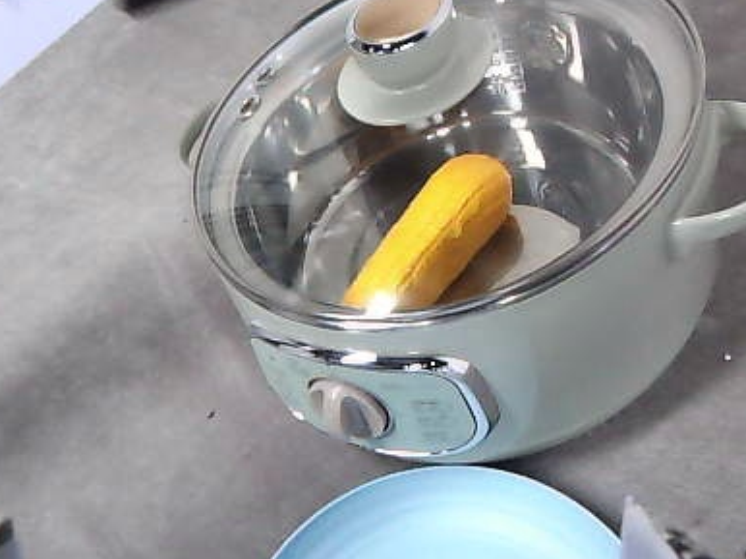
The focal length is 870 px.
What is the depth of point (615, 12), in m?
0.413
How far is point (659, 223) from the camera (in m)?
0.347
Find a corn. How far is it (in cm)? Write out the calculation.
Location: (460, 204)
Edge pixels: (401, 217), (466, 266)
Span in pixels = sqrt((466 - 401)**2 + (266 - 217)**2) = 81 px
Actual span ~ 4.3 cm
Distance = focal length * actual span / span in pixels = 870 * 4.3 / 81 = 46.2 cm
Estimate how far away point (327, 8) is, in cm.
47.1
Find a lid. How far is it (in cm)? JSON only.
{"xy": [551, 62], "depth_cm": 45.8}
